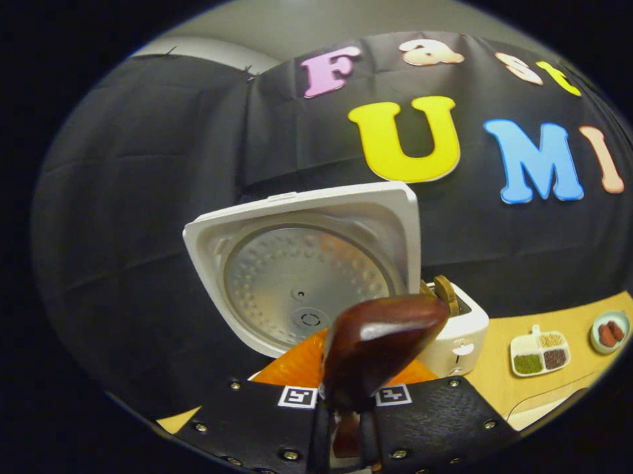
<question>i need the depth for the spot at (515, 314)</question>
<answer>39.8 centimeters</answer>
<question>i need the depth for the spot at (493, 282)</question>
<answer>44.5 centimeters</answer>
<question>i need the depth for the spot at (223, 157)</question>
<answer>67.8 centimeters</answer>
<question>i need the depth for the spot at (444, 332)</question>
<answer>24.1 centimeters</answer>
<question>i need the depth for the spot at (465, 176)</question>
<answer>45.2 centimeters</answer>
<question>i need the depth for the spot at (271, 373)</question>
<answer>8.5 centimeters</answer>
